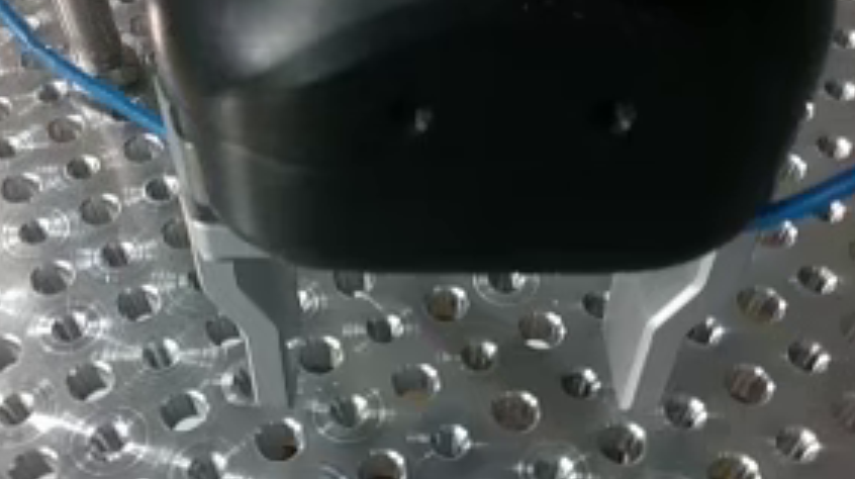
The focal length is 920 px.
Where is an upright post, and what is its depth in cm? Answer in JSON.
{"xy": [83, 22], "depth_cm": 20.9}
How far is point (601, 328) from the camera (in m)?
0.182
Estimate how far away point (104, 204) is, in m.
0.207
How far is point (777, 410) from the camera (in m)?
0.174
